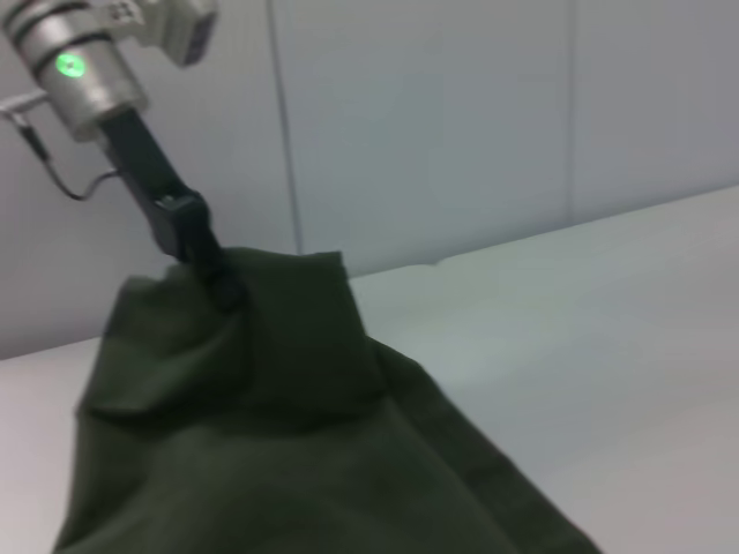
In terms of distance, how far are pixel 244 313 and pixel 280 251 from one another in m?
0.360

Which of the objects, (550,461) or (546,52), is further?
(546,52)

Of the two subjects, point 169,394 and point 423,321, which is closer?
point 169,394

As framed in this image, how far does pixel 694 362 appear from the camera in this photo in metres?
0.540

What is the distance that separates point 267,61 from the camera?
0.759 metres

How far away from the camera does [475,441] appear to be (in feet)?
1.506

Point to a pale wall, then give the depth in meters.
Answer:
[462, 115], 0.867 meters

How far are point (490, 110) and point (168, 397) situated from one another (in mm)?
585

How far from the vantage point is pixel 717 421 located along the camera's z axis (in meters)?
0.460

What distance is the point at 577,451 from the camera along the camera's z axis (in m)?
0.443

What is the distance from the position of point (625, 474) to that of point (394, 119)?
0.532 metres

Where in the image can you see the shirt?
[290,439]

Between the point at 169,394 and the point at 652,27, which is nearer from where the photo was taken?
the point at 169,394

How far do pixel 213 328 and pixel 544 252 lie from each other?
50.7 cm

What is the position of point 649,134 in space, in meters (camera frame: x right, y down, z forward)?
(0.382, -0.203, 0.986)

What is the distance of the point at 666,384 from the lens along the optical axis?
51.2 centimetres

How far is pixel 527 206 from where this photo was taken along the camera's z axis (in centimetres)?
94.2

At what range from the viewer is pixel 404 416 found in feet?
1.596

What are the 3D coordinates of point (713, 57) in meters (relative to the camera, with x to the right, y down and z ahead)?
(0.470, -0.311, 0.986)
